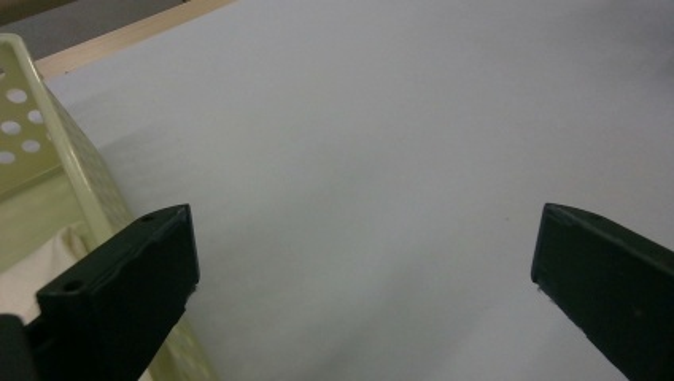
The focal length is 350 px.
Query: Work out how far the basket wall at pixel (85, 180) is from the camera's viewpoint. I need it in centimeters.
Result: 11.9 cm
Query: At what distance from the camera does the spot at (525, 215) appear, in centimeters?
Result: 19.3 cm
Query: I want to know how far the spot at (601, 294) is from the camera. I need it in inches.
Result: 2.8 in
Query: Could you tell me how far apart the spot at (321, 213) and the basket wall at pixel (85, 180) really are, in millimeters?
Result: 116 mm
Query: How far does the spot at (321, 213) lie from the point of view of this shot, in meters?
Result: 0.203 m
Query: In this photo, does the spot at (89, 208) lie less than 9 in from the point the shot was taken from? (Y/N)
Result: Y
